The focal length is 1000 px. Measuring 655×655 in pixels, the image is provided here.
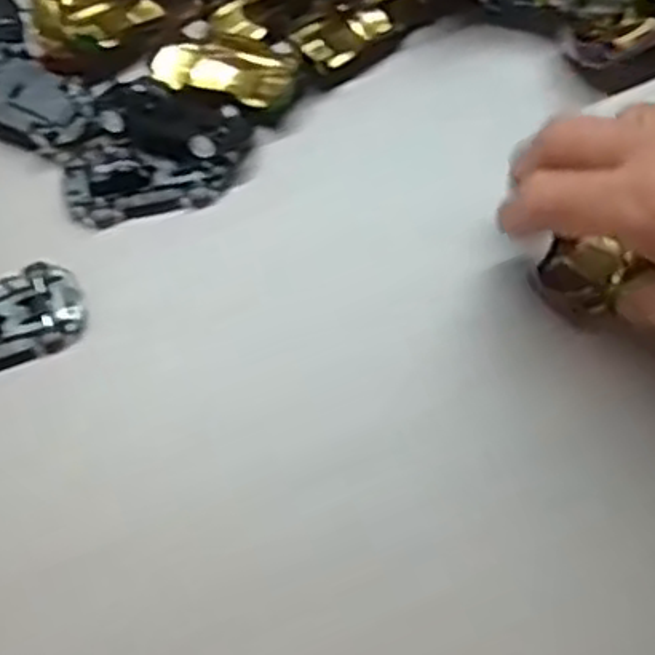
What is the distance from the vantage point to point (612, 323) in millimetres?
362

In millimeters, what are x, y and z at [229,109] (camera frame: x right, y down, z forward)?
(-39, -88, 394)

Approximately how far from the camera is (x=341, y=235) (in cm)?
38.1

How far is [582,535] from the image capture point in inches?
14.22

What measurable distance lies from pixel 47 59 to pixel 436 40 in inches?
6.43

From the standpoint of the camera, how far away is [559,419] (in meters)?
0.363

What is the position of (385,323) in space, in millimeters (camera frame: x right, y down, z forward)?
(21, -2, 377)

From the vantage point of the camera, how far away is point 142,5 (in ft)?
1.385

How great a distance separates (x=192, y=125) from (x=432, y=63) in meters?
0.105

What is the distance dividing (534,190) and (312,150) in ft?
0.337

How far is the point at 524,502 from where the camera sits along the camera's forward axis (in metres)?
0.368

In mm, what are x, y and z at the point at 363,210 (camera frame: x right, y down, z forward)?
(14, -46, 384)

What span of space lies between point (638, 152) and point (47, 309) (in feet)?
0.690

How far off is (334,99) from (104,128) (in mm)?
95

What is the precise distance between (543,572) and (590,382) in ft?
0.220

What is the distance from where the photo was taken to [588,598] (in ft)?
1.182

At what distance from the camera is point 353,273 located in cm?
37.9

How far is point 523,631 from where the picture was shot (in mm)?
368
